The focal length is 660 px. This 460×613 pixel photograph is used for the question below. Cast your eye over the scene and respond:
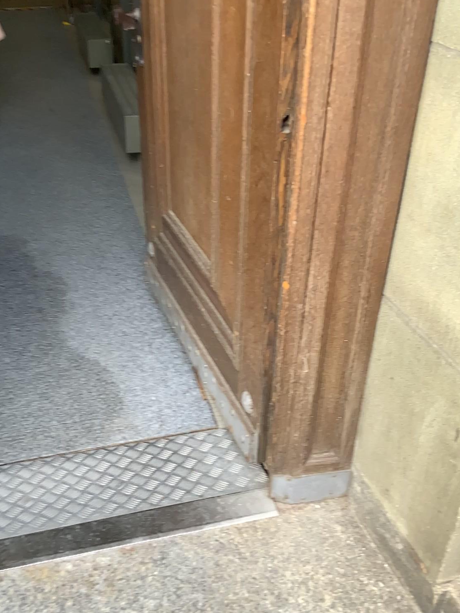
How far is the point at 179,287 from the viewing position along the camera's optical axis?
7.12 ft

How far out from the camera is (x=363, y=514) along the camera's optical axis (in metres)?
1.68

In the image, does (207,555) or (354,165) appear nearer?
(354,165)

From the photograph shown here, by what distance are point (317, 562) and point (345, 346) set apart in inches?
21.2

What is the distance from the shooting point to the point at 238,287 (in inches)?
66.1

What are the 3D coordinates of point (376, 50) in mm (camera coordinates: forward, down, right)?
(1171, -439, 250)

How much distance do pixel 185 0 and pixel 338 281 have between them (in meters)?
0.83

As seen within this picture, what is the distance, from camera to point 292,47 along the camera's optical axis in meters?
1.20

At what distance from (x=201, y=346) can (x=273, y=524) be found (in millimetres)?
616

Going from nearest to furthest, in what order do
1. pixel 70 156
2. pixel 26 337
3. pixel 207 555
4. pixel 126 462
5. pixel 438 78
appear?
pixel 438 78 → pixel 207 555 → pixel 126 462 → pixel 26 337 → pixel 70 156

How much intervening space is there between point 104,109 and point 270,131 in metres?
3.54

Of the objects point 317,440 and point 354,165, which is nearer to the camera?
point 354,165

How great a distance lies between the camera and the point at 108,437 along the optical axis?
2.01 meters

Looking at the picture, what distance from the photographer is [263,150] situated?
140 centimetres

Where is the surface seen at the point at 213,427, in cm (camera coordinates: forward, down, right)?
(204, 38, -5)

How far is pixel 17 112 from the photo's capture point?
4800 millimetres

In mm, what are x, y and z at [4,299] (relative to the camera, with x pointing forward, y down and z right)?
(2682, -27, -922)

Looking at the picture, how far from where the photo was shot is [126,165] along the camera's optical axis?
12.7 feet

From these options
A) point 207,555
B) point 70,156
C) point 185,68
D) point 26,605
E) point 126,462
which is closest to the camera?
point 26,605

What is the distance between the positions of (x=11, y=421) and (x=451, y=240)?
4.85 ft

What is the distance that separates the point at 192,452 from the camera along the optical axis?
1942 mm

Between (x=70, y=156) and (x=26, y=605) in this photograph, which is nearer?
(x=26, y=605)

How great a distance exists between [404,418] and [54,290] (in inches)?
69.1
